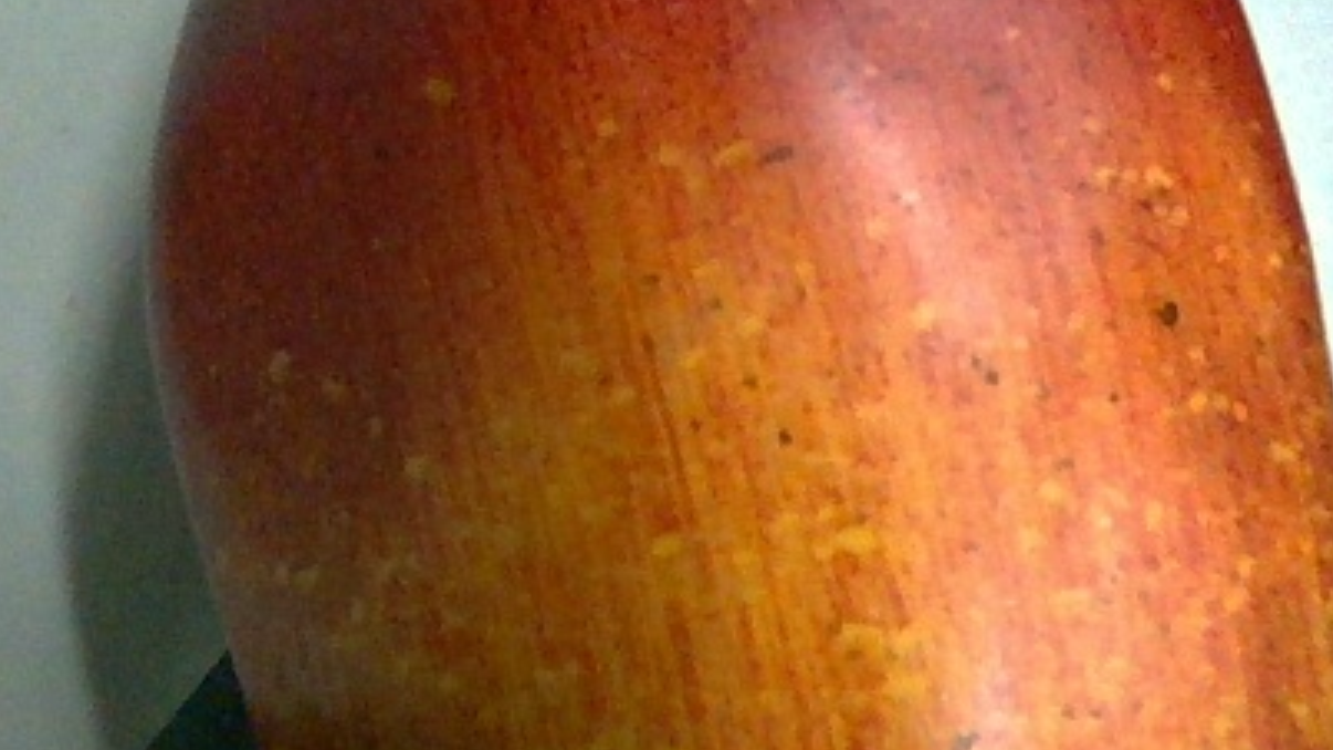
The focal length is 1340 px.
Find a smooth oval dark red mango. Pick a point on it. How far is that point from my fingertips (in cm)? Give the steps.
Where the fingertips would meet: pixel (760, 504), depth: about 10.0 cm
Smooth oval dark red mango: pixel (737, 340), depth: about 5.5 cm
Ahead = object depth - fingertip depth = 5.5 - 10.0 = -4.5 cm
Right of the fingertips: about -0.5 cm
Down from the fingertips: about -1.7 cm
Distance = sqrt(ahead^2 + right^2 + down^2) = sqrt((-4.5)^2 + (-0.5)^2 + (-1.7)^2) = 4.8 cm
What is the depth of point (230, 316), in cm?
6.5
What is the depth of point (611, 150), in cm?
5.7
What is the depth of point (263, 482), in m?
0.062
